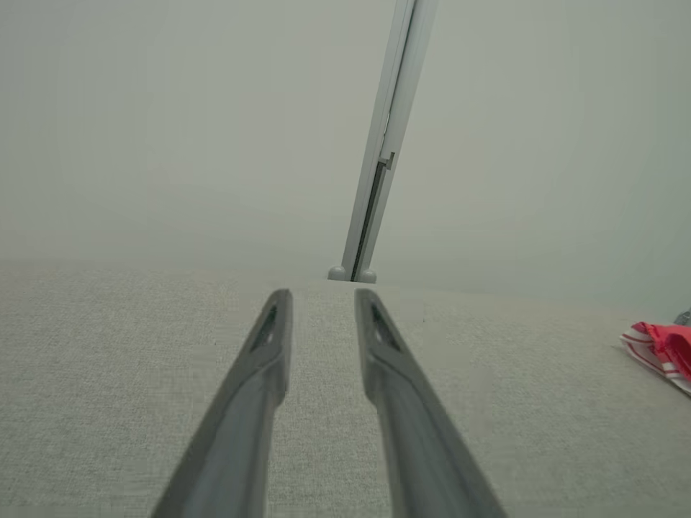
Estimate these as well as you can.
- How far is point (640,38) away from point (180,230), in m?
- Around 0.980 m.
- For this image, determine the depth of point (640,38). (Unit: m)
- Around 0.690 m.
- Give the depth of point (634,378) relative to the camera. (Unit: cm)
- Around 38.7 cm.
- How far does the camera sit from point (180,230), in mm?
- Around 710 mm.
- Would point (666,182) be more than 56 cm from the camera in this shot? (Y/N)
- Y.
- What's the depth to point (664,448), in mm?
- Around 291 mm.
